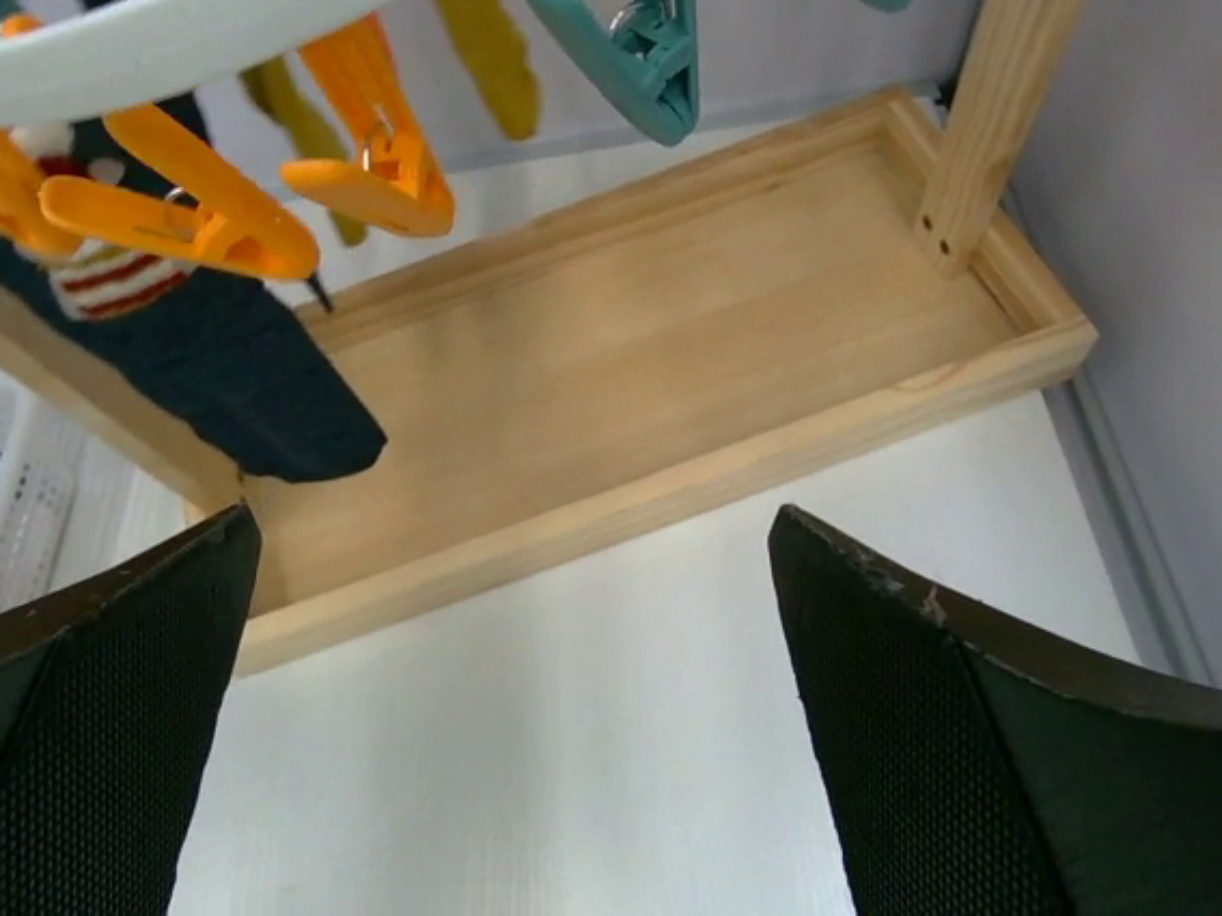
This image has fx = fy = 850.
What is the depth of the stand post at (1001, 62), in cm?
46.5
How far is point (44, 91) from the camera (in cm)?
15.2
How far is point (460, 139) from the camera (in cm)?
72.4
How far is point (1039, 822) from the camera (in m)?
0.073
